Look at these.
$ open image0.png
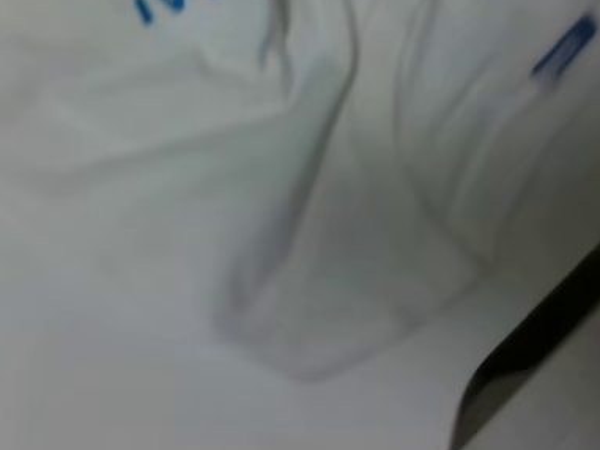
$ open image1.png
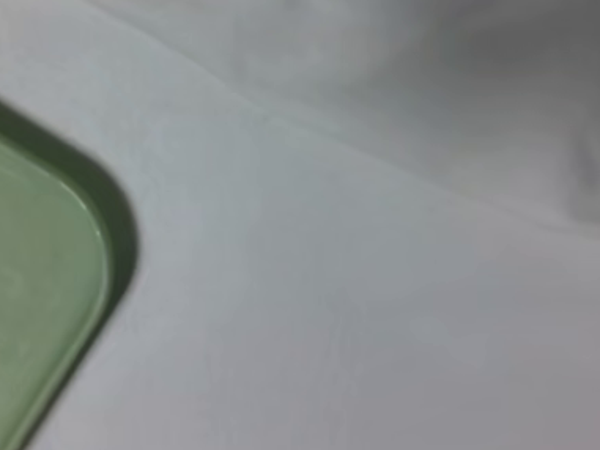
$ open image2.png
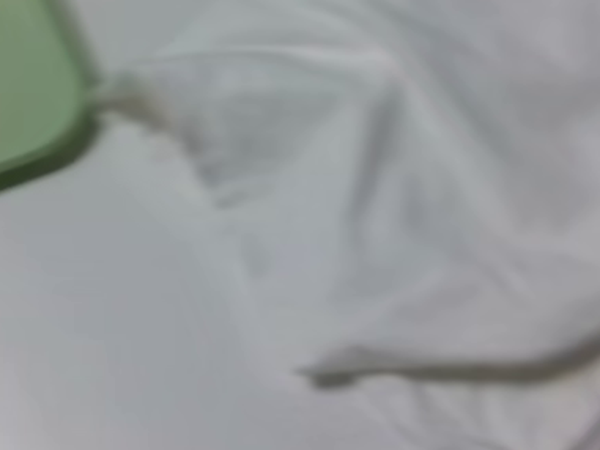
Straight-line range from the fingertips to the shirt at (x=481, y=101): 0.305 m.
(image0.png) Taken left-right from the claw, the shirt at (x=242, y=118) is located 0.017 m to the left.
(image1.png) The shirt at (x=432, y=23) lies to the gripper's right.
